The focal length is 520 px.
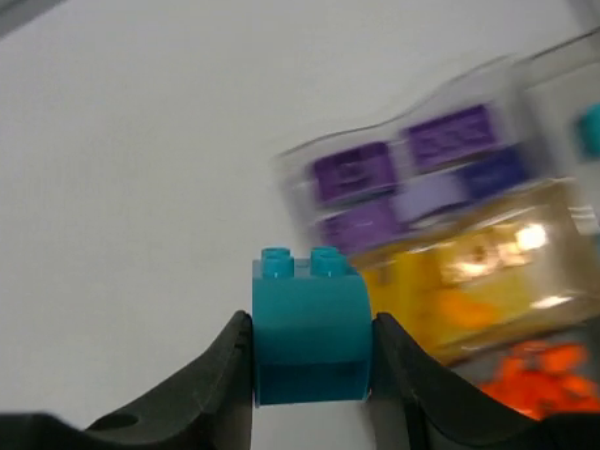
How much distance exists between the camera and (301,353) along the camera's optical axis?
13.2 cm

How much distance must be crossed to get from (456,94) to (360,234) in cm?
12.5

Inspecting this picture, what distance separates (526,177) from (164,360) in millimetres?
302

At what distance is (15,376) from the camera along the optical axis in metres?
0.441

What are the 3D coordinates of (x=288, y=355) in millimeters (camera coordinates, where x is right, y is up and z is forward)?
(-3, -33, 131)

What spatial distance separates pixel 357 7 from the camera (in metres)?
0.399

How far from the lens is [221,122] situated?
41.7cm

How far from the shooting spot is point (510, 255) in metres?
0.337

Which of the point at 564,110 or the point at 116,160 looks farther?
the point at 116,160

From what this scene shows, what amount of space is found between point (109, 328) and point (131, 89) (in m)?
0.200

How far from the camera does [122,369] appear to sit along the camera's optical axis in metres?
0.416

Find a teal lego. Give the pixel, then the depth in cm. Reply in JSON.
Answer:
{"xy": [309, 321], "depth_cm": 13.3}

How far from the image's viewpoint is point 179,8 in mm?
438

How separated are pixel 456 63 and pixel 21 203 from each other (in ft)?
1.249

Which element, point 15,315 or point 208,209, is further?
point 15,315

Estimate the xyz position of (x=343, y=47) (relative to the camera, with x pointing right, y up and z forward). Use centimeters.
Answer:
(3.3, 13.6, 39.8)

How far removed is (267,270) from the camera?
0.148 m

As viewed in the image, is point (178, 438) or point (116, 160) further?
point (116, 160)
